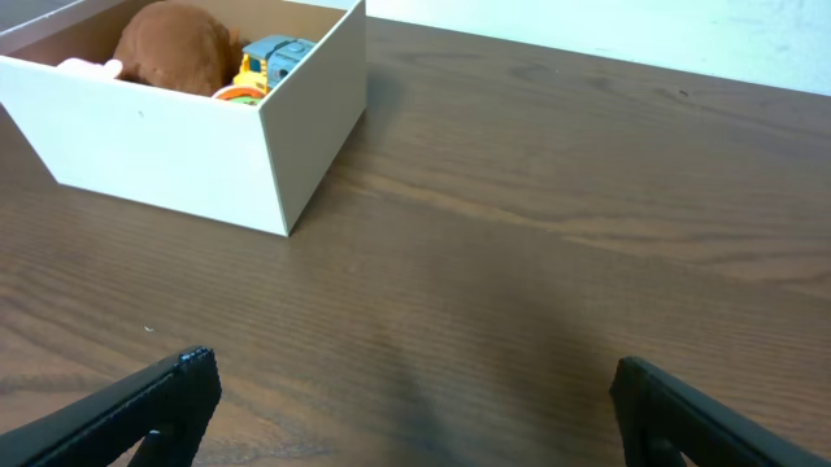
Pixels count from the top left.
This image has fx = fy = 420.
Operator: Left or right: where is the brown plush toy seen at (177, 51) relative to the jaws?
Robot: left
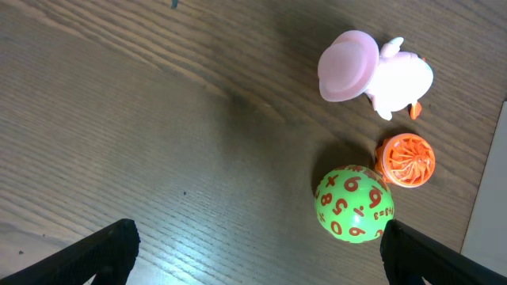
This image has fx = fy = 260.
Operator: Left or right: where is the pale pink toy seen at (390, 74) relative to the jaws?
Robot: right
